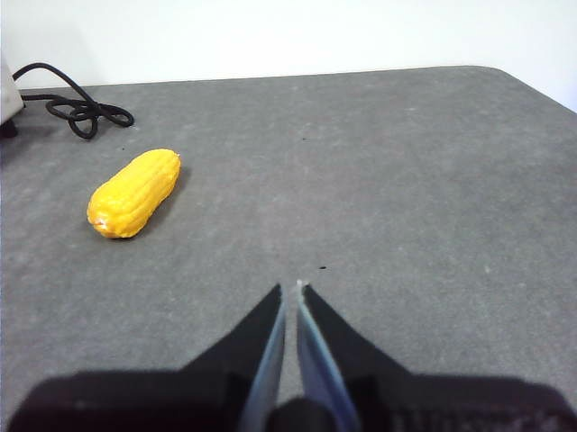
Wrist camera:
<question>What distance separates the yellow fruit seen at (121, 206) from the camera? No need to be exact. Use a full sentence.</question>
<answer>The yellow fruit seen at (121, 206) is at a depth of 33 cm.</answer>
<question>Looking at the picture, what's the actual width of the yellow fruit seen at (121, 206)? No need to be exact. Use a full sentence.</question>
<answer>The estimated width of the yellow fruit seen at (121, 206) is 5 cm.</answer>
